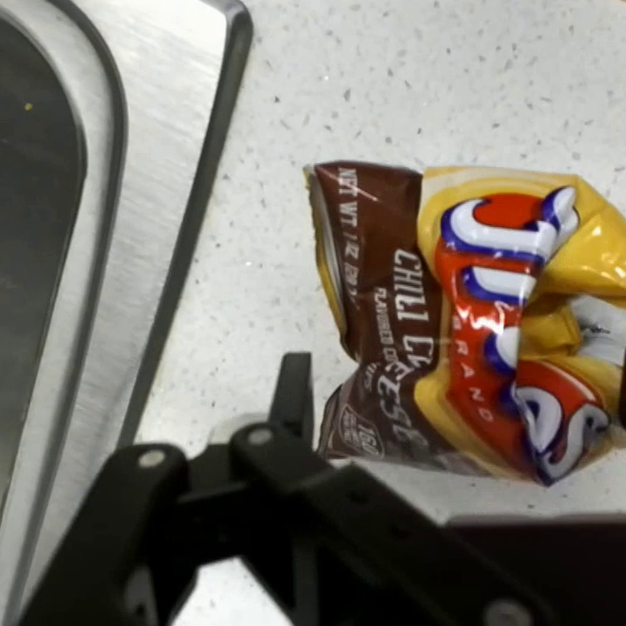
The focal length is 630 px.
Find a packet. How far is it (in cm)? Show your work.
Location: (476, 396)
Opposite edges: (478, 474), (493, 168)
Size in pixels = √((493 - 478)² + (474 - 168)²) = 306 px
Real size ≈ 8.4 cm
Distance = focal length · real size / size in pixels = 630 · 8.4 / 306 = 17.3 cm
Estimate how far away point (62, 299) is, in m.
0.258
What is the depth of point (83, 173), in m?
0.240
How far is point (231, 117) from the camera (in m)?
0.217
